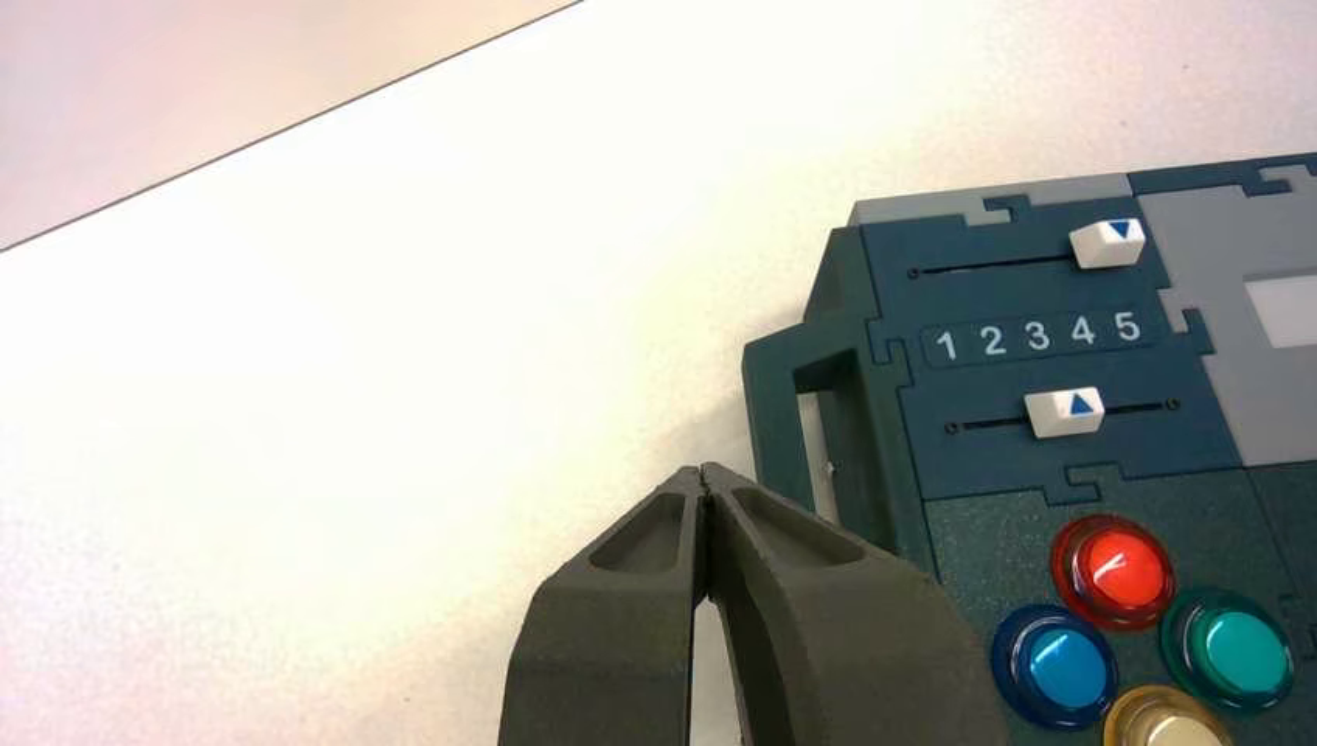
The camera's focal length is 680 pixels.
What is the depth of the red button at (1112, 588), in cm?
19.5
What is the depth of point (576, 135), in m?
0.37
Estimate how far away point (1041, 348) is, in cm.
22.2
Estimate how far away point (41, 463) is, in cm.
32.0
